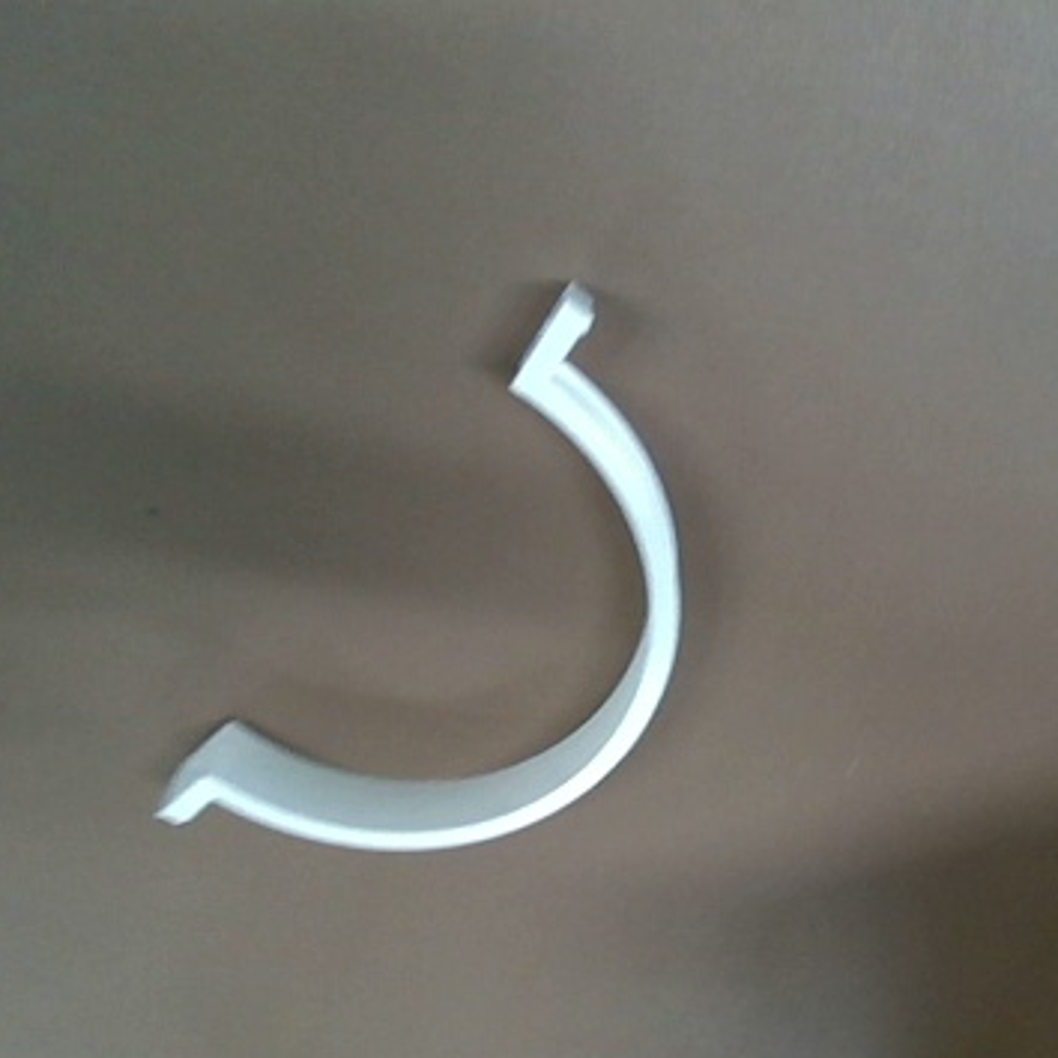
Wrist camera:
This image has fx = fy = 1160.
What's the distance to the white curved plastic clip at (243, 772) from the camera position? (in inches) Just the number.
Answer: 13.2
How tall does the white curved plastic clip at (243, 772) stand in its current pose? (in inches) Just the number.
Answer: 0.9
